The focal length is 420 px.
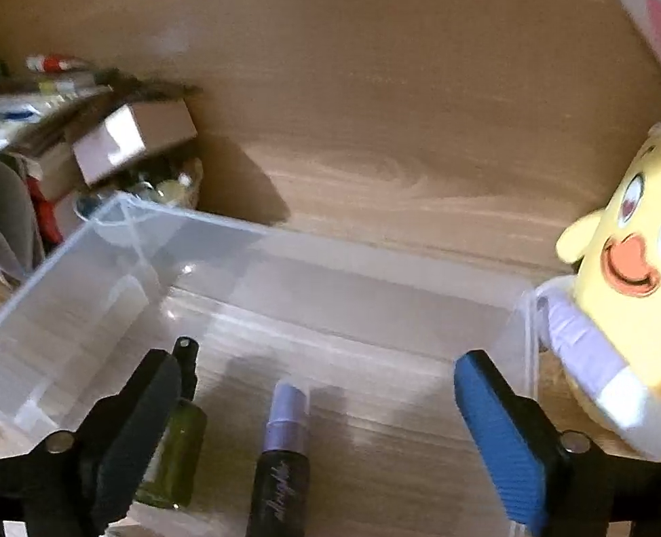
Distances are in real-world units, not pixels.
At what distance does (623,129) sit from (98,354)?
37.7 centimetres

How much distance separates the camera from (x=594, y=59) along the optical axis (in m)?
0.196

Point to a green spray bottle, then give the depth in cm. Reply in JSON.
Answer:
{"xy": [176, 454], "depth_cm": 17.4}

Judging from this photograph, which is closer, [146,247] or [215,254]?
[215,254]

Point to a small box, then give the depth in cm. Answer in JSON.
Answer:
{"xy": [51, 152], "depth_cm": 26.0}

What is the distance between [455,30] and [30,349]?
313mm

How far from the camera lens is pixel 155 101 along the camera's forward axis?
27.2 centimetres

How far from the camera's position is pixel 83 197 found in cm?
28.6

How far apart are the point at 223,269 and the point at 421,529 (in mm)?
190

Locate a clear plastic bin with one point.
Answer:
[64,274]

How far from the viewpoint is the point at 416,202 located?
1.012 ft

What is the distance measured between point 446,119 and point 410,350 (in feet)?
0.500

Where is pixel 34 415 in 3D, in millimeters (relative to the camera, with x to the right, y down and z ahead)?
(-174, 90, 192)

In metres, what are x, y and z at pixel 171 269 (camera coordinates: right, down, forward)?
(-0.110, 0.001, 0.276)

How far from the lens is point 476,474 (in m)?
0.196

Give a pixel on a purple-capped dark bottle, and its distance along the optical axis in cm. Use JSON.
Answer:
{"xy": [281, 471], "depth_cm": 17.7}

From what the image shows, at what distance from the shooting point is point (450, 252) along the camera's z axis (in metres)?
0.327

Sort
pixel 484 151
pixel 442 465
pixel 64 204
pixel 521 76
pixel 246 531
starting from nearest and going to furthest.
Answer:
1. pixel 246 531
2. pixel 442 465
3. pixel 521 76
4. pixel 484 151
5. pixel 64 204

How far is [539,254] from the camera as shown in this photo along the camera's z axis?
0.300 m

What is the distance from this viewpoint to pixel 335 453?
21.0cm

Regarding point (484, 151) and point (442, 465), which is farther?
point (484, 151)
